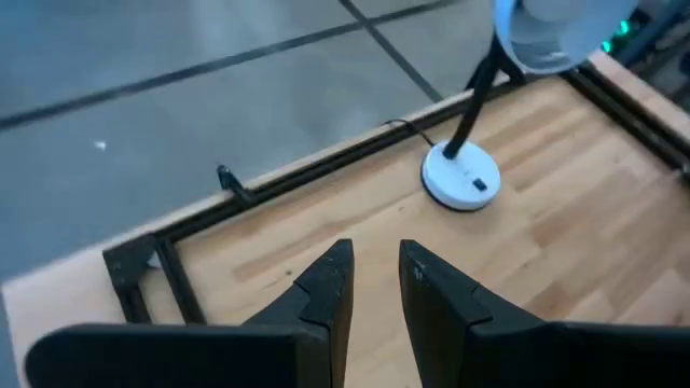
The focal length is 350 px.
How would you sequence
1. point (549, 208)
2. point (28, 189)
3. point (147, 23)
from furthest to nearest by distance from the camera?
point (147, 23), point (28, 189), point (549, 208)

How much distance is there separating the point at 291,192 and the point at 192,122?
1355 millimetres

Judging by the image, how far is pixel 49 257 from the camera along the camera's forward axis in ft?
4.173

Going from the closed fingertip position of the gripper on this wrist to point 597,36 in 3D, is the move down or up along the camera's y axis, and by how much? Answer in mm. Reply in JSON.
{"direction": "up", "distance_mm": 178}

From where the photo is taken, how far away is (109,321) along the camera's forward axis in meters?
0.411

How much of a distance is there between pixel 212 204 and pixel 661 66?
2.897 m

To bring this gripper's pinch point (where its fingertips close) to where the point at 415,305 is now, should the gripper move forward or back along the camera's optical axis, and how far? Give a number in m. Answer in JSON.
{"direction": "back", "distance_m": 0.024}

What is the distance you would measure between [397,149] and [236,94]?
1435 mm

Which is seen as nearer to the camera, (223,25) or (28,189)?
(28,189)

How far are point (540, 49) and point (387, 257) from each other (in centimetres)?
31.5

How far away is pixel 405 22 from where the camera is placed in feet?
7.674

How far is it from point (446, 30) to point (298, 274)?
7.728ft

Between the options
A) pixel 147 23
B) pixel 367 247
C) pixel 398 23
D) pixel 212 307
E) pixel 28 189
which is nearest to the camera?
pixel 212 307

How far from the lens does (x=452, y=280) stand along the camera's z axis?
0.076 metres

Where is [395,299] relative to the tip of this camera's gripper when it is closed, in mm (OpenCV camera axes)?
(55, 120, 365)

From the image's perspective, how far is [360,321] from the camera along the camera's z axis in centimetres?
45.4

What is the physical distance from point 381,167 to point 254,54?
1.690m

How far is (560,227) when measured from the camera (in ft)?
1.865

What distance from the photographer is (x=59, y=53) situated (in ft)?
5.897

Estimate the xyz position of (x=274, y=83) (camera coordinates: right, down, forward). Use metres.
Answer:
(-0.392, -0.609, 1.871)

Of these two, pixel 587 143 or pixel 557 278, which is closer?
pixel 557 278

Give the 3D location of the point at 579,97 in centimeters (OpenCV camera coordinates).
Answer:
(50.2, -21.5, 74.8)

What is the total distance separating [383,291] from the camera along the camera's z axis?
1.567 feet

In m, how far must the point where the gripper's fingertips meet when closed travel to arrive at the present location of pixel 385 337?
0.377

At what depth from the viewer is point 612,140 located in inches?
27.24

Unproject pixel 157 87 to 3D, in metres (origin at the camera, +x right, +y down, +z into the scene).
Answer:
(-0.960, -0.553, 1.756)

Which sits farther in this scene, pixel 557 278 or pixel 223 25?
pixel 223 25
